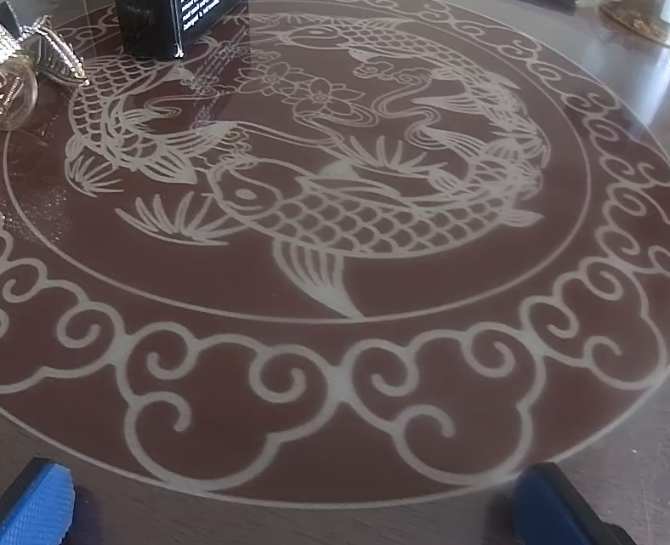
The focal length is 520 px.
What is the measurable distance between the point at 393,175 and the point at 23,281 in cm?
13.0

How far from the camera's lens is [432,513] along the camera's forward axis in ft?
0.359

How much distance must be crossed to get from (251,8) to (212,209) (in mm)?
183

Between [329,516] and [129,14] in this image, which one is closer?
[329,516]

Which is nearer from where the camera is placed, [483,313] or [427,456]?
[427,456]

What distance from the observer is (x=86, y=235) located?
0.515 feet

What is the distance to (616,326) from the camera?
0.148 m

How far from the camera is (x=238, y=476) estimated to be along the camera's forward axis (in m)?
0.112

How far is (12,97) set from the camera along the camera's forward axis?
0.624ft

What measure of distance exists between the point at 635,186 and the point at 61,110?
0.837 feet

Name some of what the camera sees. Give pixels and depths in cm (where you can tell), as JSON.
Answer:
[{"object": "bangle", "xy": [1, 97]}, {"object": "carp inlay", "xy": [298, 207], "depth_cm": 17.0}, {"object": "dark round table", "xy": [451, 539], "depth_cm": 10.5}]

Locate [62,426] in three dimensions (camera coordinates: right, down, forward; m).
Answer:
(-0.068, 0.038, 0.115)

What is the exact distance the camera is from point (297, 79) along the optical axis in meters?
0.227

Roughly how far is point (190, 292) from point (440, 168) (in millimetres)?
102

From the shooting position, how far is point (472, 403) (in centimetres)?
12.8

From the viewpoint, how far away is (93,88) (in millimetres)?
219

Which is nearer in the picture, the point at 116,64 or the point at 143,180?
the point at 143,180

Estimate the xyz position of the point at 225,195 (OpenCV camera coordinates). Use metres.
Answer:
(-0.036, -0.026, 0.173)
